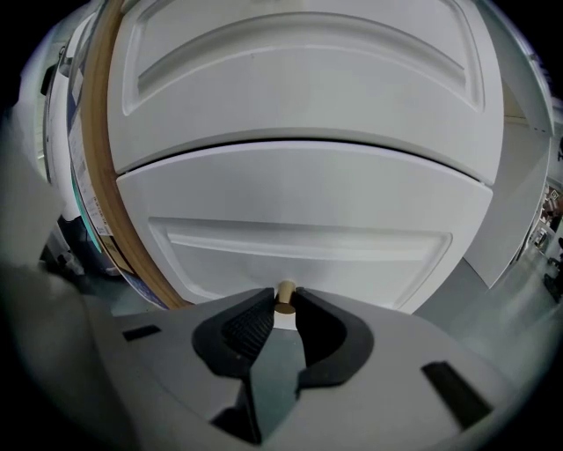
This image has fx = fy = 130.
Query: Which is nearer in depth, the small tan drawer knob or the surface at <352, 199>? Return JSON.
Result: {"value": "surface at <352, 199>"}
